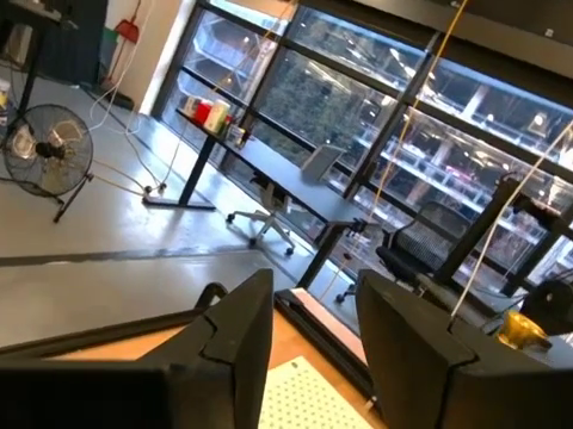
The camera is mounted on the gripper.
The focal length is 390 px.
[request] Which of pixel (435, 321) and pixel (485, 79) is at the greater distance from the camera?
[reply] pixel (485, 79)
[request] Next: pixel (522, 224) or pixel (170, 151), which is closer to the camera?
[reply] pixel (522, 224)
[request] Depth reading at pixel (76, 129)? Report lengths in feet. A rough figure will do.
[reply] 7 feet
